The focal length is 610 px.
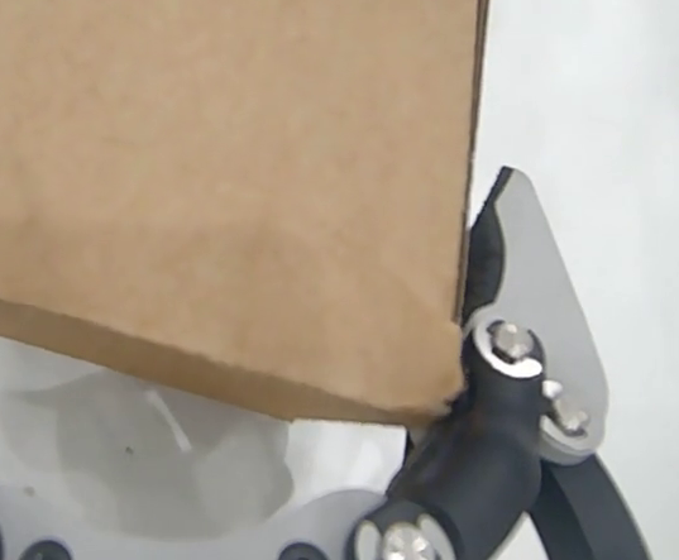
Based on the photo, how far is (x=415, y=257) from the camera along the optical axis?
95 mm

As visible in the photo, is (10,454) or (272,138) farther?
(10,454)

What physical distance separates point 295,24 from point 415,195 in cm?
3.3

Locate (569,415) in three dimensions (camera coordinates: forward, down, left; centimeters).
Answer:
(9.4, 1.7, -3.0)

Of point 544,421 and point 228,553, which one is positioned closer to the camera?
point 228,553

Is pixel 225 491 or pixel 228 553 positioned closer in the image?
pixel 228 553

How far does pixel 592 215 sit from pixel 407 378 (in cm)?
13.4

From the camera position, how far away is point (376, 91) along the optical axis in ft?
0.317

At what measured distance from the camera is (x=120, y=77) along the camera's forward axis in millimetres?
84

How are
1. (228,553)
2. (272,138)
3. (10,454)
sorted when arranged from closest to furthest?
(228,553)
(272,138)
(10,454)

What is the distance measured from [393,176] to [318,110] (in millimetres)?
15

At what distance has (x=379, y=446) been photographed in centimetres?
16.5

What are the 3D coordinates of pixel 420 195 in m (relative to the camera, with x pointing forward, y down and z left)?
(0.096, -0.013, -0.012)

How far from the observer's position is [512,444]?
0.279 ft

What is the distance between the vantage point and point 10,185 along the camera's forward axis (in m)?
0.075

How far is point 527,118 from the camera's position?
0.668 feet

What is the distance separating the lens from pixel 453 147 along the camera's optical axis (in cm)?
9.9

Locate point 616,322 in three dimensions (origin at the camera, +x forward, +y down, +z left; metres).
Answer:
(0.197, 0.010, -0.076)

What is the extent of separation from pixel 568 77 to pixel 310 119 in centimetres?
15.1

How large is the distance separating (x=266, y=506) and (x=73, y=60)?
11.2 centimetres

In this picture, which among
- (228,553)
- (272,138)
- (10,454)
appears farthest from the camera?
(10,454)

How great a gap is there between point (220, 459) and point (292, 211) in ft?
0.277

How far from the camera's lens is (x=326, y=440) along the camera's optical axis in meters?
0.161
